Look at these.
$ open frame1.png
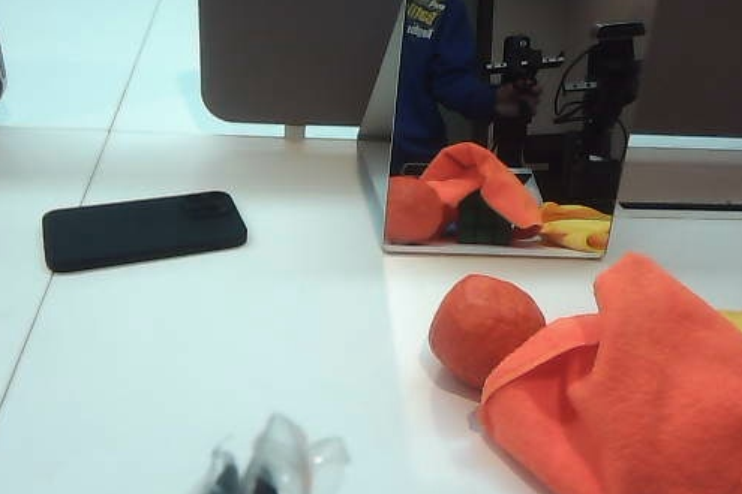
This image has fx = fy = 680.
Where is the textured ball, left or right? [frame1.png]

right

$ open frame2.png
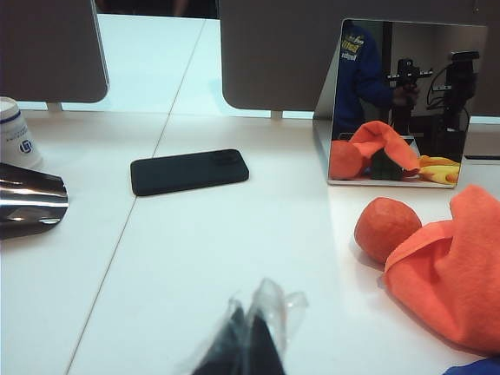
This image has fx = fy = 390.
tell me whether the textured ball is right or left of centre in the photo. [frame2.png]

right

